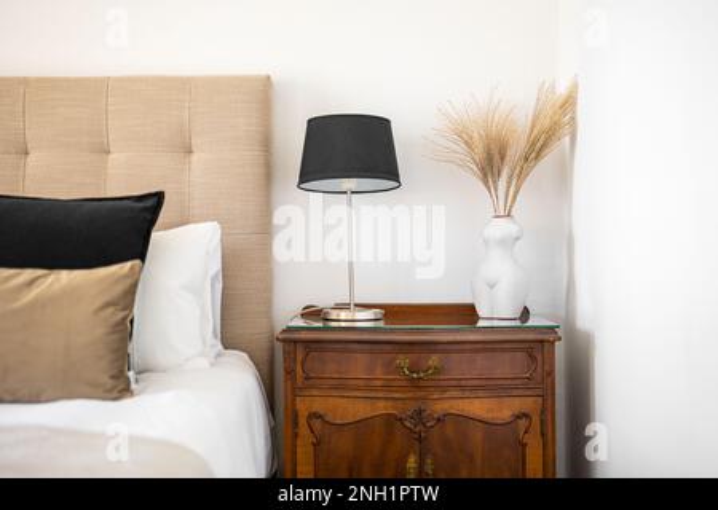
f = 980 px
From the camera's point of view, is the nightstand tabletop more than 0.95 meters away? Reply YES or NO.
YES
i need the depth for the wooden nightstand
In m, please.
1.96 meters
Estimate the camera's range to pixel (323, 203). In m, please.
2.31 meters
